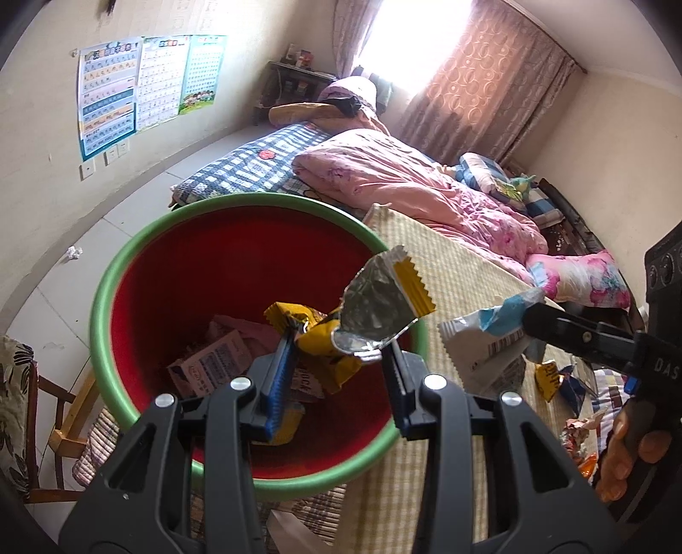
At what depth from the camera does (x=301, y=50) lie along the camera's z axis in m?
2.04

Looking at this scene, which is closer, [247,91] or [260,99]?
[247,91]

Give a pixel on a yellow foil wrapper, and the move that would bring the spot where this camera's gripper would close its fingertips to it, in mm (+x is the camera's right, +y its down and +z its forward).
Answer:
[374,306], offset (13, -21, -36)

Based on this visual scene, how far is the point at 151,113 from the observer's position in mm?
1033

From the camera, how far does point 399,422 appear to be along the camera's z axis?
0.07 meters

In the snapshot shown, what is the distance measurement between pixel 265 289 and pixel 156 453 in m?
0.26

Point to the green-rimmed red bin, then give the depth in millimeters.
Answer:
(128,264), 139 millimeters

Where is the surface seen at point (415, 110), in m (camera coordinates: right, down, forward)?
(0.779, -1.603, 2.257)

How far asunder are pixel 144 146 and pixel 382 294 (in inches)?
68.97

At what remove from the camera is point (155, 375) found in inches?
7.18

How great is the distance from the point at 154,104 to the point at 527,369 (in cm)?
188.1

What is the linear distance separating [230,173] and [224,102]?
1417 mm

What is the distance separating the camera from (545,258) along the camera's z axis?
1075mm

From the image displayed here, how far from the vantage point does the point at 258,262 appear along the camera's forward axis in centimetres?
26.8

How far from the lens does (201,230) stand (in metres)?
0.21

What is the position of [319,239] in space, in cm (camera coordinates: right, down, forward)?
(-1.9, -2.7, 25.5)

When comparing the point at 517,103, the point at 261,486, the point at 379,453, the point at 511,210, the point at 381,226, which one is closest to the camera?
the point at 261,486

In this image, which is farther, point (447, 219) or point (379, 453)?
point (447, 219)

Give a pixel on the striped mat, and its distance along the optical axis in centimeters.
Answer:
(447, 264), 36.5 centimeters

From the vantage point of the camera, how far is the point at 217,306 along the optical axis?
0.969ft
